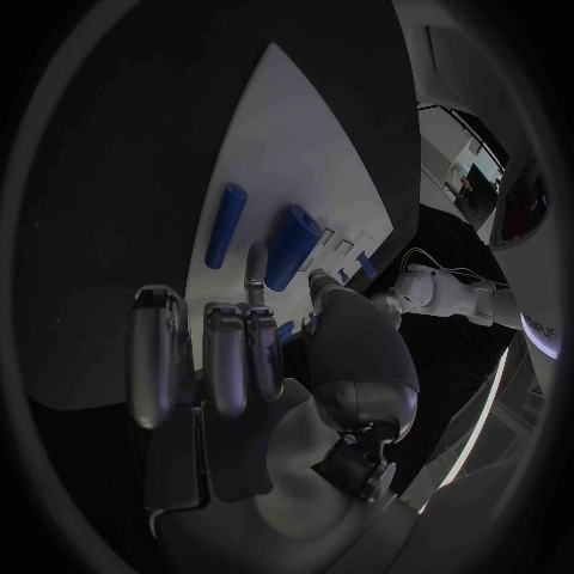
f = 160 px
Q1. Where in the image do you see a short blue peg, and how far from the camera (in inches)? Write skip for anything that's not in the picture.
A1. (x=291, y=245), 5 inches

